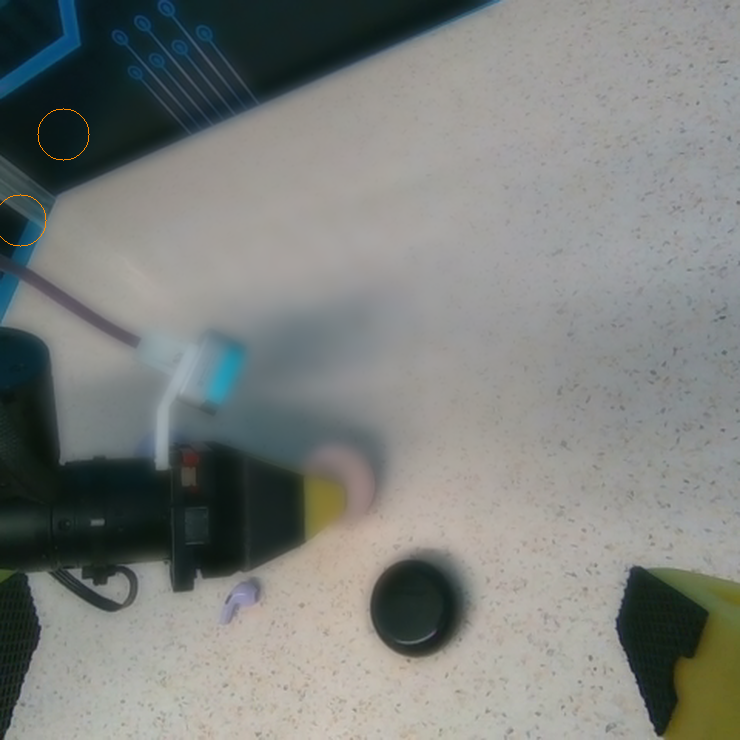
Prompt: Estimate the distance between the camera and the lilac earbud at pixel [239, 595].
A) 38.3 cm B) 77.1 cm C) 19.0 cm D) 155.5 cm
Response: A)

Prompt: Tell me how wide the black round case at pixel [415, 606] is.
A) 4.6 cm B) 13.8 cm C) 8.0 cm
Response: A)

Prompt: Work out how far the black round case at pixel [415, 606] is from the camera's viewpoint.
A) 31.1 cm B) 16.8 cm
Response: A)

